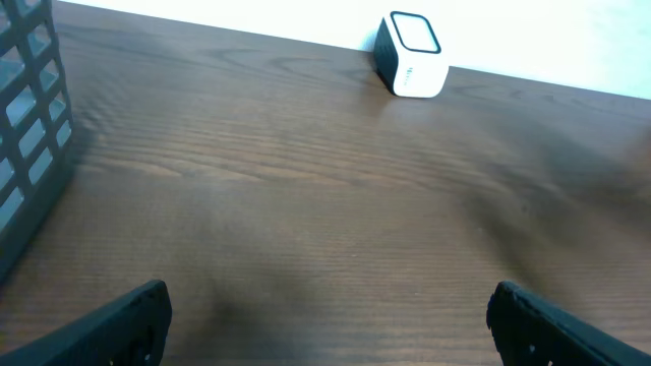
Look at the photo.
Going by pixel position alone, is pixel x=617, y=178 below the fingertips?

No.

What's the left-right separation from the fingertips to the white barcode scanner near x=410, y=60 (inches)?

Maybe 5 in to the right.

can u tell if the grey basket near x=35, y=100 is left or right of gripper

Left, as far as I can tell.

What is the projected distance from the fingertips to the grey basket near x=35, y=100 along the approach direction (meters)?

Still 0.12 m.

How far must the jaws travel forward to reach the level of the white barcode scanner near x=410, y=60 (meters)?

The white barcode scanner near x=410, y=60 is 0.42 m ahead.

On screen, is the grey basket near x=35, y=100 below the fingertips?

No.

